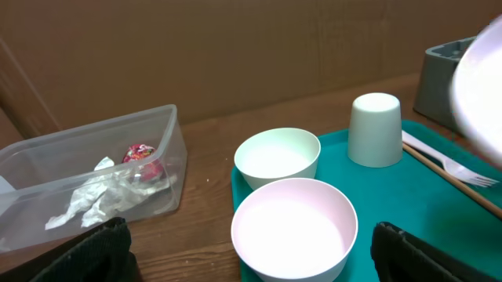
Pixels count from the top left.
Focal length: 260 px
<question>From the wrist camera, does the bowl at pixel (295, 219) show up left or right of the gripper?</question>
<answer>right</answer>
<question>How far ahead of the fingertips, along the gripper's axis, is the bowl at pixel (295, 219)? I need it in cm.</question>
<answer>14.7 centimetres</answer>
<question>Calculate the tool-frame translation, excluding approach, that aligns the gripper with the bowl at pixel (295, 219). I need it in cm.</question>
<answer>4.9 centimetres right and 13.1 centimetres down</answer>
